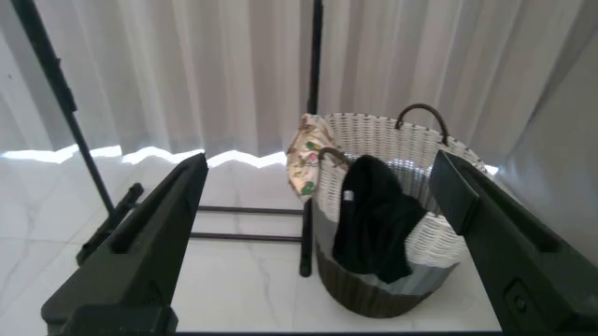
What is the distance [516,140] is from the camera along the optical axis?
1427mm

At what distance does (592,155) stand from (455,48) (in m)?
0.626

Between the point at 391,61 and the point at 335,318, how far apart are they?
103.0 cm

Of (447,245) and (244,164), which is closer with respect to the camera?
(447,245)

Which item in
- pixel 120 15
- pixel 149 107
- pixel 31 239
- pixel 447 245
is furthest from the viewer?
pixel 149 107

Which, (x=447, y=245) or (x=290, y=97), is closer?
(x=447, y=245)

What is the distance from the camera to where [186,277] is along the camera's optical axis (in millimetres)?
919

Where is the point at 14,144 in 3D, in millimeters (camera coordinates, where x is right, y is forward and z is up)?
(-1379, 1457, 108)

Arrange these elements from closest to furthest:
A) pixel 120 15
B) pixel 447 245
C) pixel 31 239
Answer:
pixel 447 245 → pixel 31 239 → pixel 120 15

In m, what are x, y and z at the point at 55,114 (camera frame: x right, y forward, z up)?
(-1.180, 1.462, 0.255)

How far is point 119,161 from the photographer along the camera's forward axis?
139.1cm

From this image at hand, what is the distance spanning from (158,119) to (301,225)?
2.832 ft

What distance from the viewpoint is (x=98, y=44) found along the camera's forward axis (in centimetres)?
126.1

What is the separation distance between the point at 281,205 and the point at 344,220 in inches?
25.00

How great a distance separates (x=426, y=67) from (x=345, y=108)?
15.34 inches

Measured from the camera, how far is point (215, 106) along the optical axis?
1.405 m

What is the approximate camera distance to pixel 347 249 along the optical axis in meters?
0.601

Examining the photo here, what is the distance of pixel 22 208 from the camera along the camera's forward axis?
3.635 feet

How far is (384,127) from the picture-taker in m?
0.873

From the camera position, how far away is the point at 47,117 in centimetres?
147.9

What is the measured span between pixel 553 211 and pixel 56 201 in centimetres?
191.5

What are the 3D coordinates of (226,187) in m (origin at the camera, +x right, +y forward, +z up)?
(-0.297, 1.290, -0.088)

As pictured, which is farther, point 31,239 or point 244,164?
point 244,164
